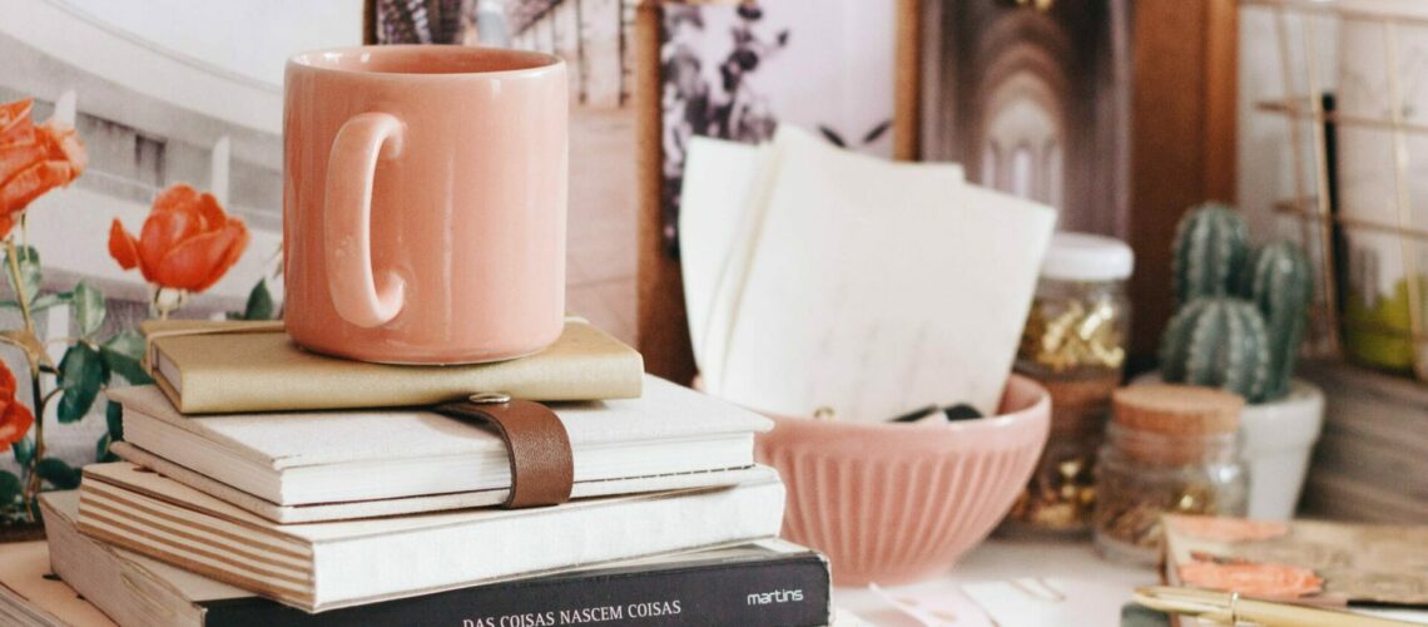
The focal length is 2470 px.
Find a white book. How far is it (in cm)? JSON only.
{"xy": [408, 537], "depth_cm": 75.5}
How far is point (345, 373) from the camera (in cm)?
79.3
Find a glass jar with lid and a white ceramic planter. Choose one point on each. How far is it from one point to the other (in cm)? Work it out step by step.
Glass jar with lid: pixel (1074, 376), depth ~ 104.9 cm
White ceramic planter: pixel (1277, 448), depth ~ 105.2 cm
Gap in the image plane ~ 9.2 cm
Depth gap = 105.2 - 104.9 = 0.3 cm
Distance = sqrt(gap in the image plane**2 + depth gap**2) = sqrt(9.2**2 + 0.3**2) = 9.2 cm
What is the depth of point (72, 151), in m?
0.90
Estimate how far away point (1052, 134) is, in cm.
108.4
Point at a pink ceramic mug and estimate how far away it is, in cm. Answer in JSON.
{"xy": [426, 203], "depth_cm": 78.5}
